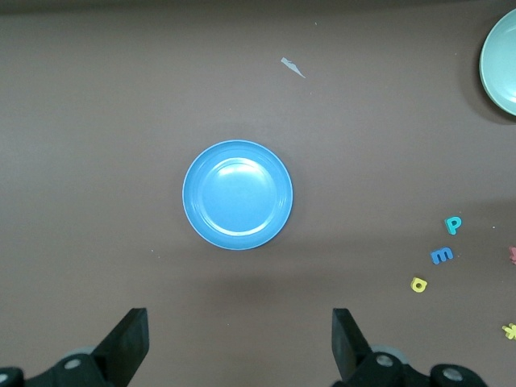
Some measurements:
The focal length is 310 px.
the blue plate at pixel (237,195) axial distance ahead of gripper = 0.417 m
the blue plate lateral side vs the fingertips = Left
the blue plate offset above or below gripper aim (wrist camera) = Up 0.029 m
